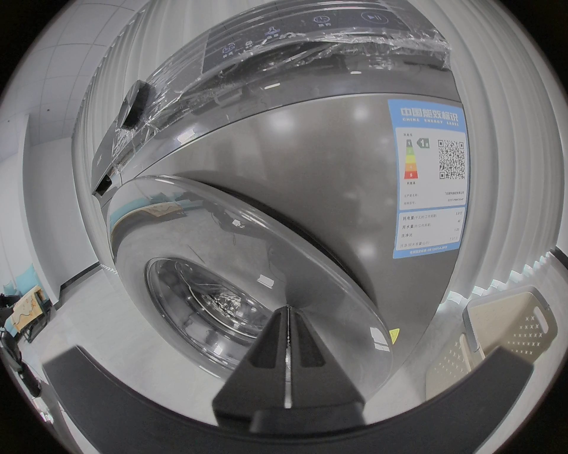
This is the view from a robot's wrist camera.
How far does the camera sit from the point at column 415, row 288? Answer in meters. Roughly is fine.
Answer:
about 0.10 meters
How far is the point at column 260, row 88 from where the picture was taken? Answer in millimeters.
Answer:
about 79 millimeters
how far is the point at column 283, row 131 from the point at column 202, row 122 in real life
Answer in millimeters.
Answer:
about 66 millimeters
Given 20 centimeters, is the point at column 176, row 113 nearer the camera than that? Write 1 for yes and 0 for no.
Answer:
1
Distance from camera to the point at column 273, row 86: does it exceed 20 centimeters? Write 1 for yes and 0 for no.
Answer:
0
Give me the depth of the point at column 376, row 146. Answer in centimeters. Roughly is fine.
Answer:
about 8 centimeters
